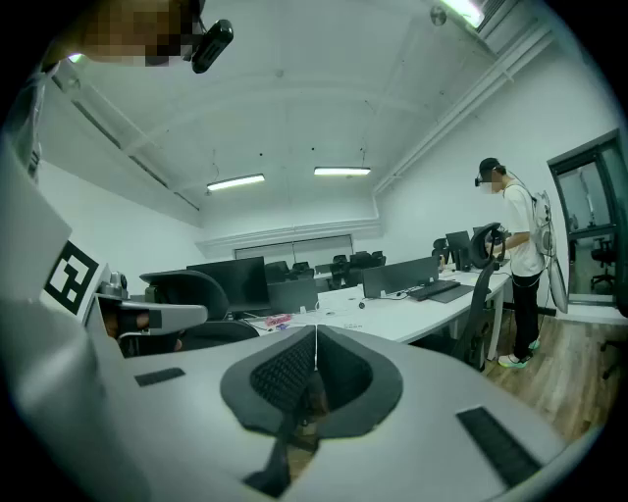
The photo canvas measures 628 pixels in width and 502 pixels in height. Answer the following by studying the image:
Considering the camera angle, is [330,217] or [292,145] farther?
[330,217]

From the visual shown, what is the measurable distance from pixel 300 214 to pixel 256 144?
1.988 m

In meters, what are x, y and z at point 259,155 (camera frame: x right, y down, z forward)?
(-1.140, -1.988, 2.647)

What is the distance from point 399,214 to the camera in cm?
338.1

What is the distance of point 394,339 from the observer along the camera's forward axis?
0.520 meters

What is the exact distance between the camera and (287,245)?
4.317 meters

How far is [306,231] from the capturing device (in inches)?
151.89

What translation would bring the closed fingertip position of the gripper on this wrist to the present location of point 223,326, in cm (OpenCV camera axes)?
(-23.3, 14.5, 22.3)

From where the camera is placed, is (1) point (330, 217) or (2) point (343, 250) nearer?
(1) point (330, 217)

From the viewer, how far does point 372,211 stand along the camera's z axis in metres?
4.051

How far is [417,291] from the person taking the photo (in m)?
0.922

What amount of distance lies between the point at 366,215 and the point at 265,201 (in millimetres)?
2847

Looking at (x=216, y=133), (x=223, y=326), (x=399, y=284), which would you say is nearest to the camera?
(x=223, y=326)

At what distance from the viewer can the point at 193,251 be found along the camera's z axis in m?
3.334

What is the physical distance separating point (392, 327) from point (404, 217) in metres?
3.377

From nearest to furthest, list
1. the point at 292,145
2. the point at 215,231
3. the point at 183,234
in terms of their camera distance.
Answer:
the point at 292,145 < the point at 183,234 < the point at 215,231

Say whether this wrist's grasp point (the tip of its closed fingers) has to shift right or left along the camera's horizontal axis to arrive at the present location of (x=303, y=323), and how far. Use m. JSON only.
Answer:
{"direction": "left", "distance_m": 0.063}

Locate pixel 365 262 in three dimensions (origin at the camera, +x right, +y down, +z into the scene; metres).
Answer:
(0.722, 0.153, 2.050)

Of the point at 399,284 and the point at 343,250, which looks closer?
the point at 399,284

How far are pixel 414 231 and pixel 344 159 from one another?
2306 mm

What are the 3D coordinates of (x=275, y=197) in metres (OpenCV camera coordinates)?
(-1.084, -1.482, 3.859)

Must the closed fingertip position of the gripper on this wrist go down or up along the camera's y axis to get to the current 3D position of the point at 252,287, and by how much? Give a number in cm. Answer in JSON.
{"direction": "down", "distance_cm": 18.7}

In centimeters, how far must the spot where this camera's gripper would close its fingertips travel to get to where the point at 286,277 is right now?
180.7

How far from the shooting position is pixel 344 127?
88.38 inches

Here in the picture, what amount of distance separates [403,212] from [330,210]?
1.896m

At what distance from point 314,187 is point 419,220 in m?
2.772

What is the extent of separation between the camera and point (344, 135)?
243.2 cm
